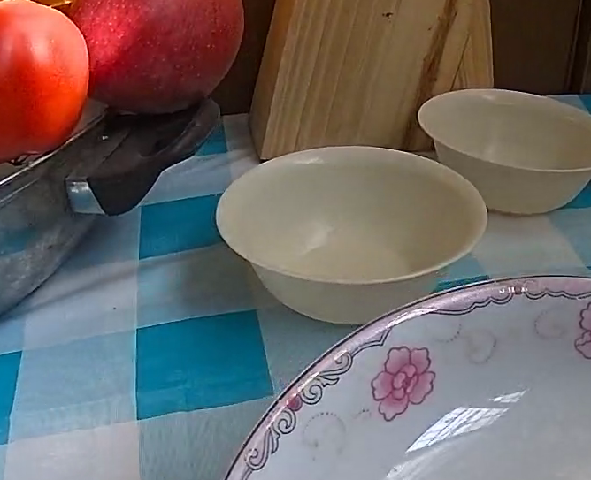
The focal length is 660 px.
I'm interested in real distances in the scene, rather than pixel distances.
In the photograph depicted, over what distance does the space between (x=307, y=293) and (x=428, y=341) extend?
10.1 centimetres

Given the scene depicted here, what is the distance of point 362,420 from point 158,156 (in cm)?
16.9

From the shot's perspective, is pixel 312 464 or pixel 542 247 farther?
pixel 542 247

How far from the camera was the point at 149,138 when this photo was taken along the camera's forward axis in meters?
0.300

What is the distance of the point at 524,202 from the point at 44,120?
0.816 ft

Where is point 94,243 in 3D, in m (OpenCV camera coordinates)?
(-0.112, -0.001, 0.357)

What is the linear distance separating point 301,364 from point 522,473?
12.7 cm

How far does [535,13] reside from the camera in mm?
477

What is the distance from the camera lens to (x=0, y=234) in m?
0.260

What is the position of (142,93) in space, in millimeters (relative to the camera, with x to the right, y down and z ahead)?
(-69, -67, 287)

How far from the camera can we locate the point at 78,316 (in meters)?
0.307

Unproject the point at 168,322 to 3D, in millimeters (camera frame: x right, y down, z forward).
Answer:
(-59, 36, 299)

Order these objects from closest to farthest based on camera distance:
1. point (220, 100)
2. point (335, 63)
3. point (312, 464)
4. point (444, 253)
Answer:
point (312, 464) < point (444, 253) < point (335, 63) < point (220, 100)

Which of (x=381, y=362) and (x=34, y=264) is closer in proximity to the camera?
(x=381, y=362)

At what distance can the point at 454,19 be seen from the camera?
38.9 centimetres

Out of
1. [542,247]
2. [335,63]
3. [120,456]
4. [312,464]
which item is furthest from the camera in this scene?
[335,63]

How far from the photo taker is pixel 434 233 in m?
0.303

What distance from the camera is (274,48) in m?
0.409

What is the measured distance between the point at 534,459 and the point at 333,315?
0.418 feet

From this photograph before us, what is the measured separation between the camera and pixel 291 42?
385 mm

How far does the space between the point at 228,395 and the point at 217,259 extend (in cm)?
9.7

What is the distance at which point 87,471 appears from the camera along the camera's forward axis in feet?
0.750
